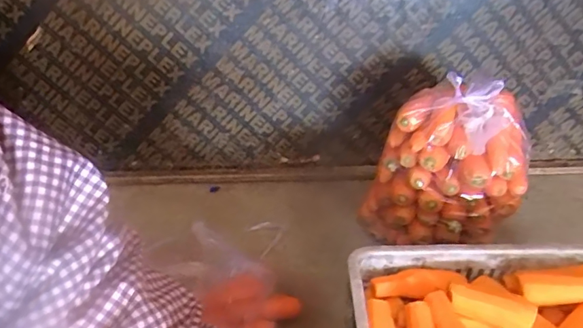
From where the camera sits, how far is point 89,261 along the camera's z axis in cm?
26.2

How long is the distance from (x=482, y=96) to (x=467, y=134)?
65 millimetres

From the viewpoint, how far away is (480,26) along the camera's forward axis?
104.0 centimetres

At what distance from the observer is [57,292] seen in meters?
0.248

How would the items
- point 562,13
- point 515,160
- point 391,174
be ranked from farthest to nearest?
point 562,13, point 391,174, point 515,160

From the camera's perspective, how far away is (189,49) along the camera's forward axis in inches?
42.09

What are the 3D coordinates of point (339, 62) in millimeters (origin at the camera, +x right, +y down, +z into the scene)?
(105, -223, 1082)

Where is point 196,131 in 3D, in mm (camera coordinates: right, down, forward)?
(-221, -76, 1147)

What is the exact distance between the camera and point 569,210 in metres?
1.065

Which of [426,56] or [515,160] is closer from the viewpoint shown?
[515,160]

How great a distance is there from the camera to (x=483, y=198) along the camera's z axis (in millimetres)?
790

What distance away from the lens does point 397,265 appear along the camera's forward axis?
0.660m

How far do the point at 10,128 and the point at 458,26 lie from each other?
0.967 meters

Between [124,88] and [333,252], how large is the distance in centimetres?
58.1

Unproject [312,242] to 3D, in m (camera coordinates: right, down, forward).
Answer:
(0.044, 0.161, 1.010)

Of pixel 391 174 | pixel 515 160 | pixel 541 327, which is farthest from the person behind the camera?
pixel 391 174

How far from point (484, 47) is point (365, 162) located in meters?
0.362

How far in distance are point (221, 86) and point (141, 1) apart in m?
0.241

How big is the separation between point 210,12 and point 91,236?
87.0cm

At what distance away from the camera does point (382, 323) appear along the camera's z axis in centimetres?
58.3

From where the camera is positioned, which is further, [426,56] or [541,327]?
[426,56]

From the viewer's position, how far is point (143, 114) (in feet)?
3.686
